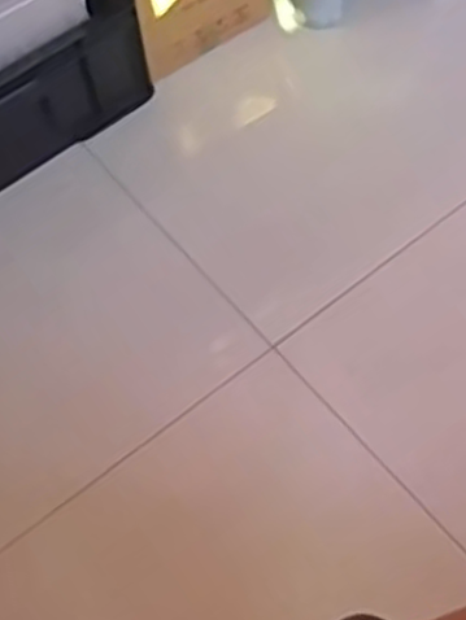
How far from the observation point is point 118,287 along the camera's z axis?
1.02 meters

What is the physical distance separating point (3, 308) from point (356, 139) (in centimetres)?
48.3

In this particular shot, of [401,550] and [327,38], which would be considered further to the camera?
[327,38]

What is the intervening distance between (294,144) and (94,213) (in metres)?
0.26

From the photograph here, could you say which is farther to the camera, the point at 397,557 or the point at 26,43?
the point at 26,43

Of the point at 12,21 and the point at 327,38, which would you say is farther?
the point at 327,38

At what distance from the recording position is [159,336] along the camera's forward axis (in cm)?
99.3

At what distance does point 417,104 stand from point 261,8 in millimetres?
262

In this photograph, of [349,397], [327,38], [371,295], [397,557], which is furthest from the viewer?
[327,38]

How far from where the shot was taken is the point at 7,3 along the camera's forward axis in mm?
938

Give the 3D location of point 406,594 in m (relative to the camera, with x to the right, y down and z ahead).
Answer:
(0.161, 0.264, 0.820)

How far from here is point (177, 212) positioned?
3.450 feet

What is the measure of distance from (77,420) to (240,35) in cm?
59.7

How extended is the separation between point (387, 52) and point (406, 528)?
69.7cm

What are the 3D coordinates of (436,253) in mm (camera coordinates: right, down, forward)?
(244, -67, 1066)

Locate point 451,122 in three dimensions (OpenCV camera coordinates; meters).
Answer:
(0.311, -0.267, 1.276)

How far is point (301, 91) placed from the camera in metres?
1.28

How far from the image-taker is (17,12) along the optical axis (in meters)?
0.95

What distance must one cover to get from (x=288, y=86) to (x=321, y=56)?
0.199 ft

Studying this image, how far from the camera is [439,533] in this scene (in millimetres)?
835

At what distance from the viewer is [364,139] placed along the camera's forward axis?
1142mm

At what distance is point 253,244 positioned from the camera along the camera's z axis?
1.04 m

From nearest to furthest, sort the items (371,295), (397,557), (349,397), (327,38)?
(397,557) < (349,397) < (371,295) < (327,38)
